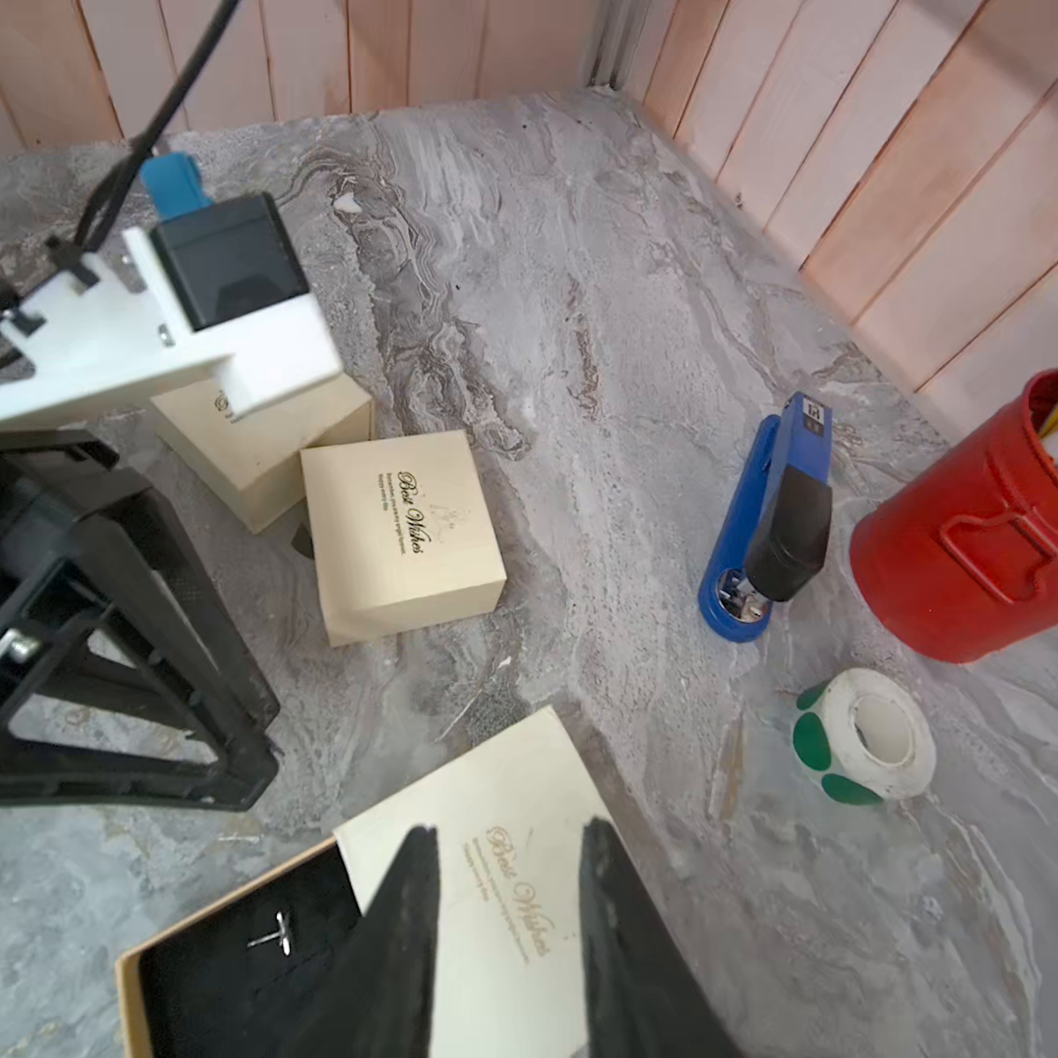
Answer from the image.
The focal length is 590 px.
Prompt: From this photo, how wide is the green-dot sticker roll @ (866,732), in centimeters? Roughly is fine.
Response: 6 centimeters

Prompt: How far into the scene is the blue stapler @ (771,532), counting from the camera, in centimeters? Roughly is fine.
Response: 27 centimeters

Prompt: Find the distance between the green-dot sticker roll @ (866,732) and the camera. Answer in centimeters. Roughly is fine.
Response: 27 centimeters

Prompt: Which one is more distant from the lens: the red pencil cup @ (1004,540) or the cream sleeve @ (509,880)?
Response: the red pencil cup

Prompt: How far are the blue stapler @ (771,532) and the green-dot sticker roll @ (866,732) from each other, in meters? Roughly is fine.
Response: 0.10 meters

